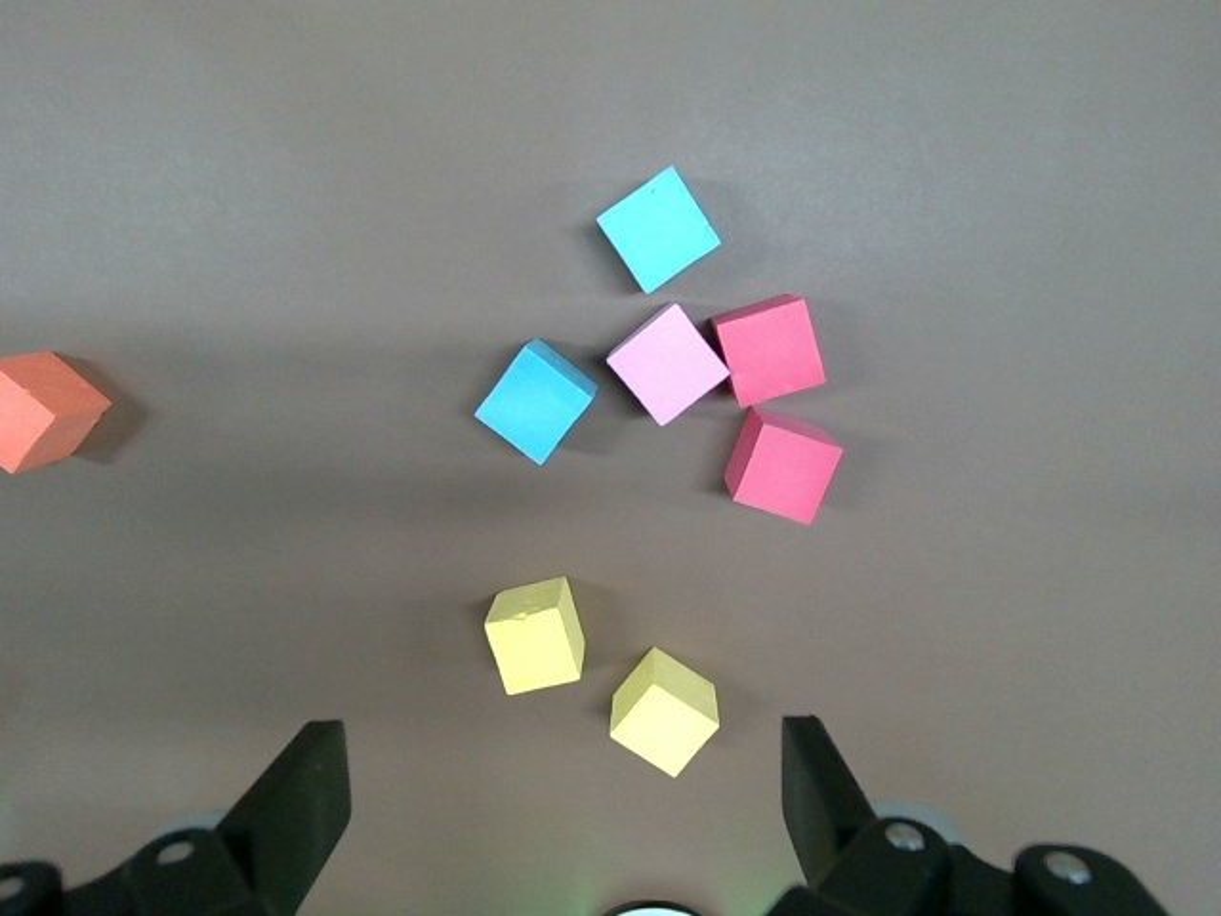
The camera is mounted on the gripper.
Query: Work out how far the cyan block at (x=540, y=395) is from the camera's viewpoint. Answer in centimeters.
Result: I'd estimate 50.4 cm.
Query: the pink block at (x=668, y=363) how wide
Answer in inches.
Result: That'd be about 2.2 in.
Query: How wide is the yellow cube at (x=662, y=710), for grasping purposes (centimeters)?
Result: Maybe 7.9 cm.
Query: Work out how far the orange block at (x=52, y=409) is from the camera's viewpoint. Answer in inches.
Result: Roughly 20.6 in from the viewpoint.
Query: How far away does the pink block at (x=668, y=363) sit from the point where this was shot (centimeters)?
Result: Close to 49.3 cm.
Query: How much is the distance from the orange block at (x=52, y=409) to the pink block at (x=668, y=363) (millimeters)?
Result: Around 440 mm.
